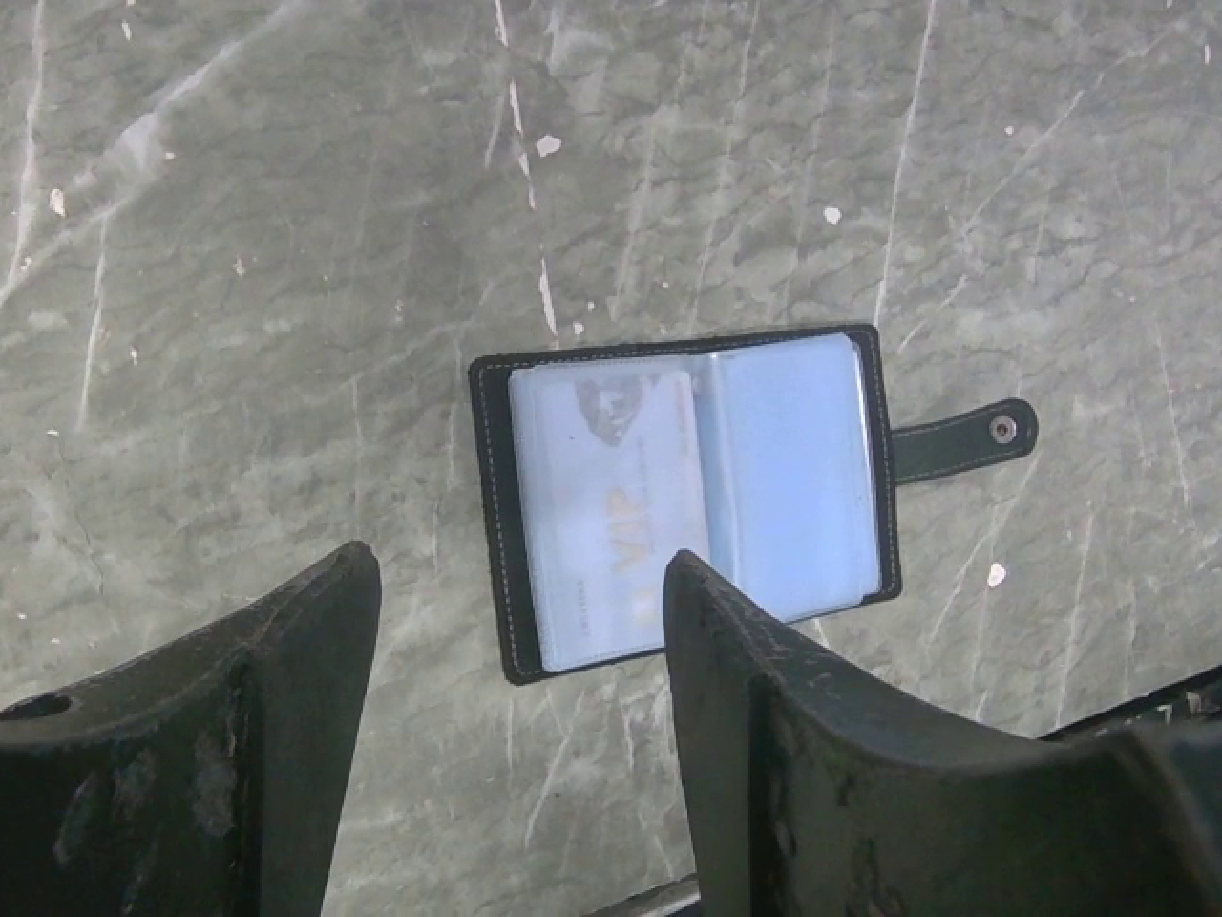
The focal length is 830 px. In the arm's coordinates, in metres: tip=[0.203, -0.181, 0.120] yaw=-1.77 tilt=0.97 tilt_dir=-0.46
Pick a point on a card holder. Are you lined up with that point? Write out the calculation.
Card holder: at (688, 409)
Where the gripper would land if lowered vertically: (403, 530)
Gap right in the image ≈ 0.092 m
Gap up in the image ≈ 0.040 m
Image right, in the arm's axes = (cos(yaw), sin(yaw)) = (cos(-1.77), sin(-1.77)) = (-0.198, -0.980)
Image up, in the arm's axes = (-sin(yaw), cos(yaw)) = (0.980, -0.198)
Move = gap right × image right + gap up × image up = 0.092 × (-0.198, -0.980) + 0.040 × (0.980, -0.198) = (0.021, -0.098) m
New position = tip + move = (0.203, -0.181) + (0.021, -0.098) = (0.224, -0.279) m
Length of the move = √(0.021² + (-0.098)²) = 0.100 m
Lined up (within 0.02 m)? 0.100 ≥ 0.02, so no
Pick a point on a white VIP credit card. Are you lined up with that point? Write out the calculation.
White VIP credit card: at (604, 415)
Where the gripper would land if lowered vertically: (403, 530)
Gap right in the image ≈ 0.061 m
Gap up in the image ≈ 0.037 m
Image right, in the arm's axes = (cos(yaw), sin(yaw)) = (cos(-1.77), sin(-1.77)) = (-0.198, -0.980)
Image up, in the arm's axes = (-sin(yaw), cos(yaw)) = (0.980, -0.198)
Move = gap right × image right + gap up × image up = 0.061 × (-0.198, -0.980) + 0.037 × (0.980, -0.198) = (0.024, -0.067) m
New position = tip + move = (0.203, -0.181) + (0.024, -0.067) = (0.227, -0.248) m
Length of the move = √(0.024² + (-0.067)²) = 0.071 m
Lined up (within 0.02 m)? 0.071 ≥ 0.02, so no
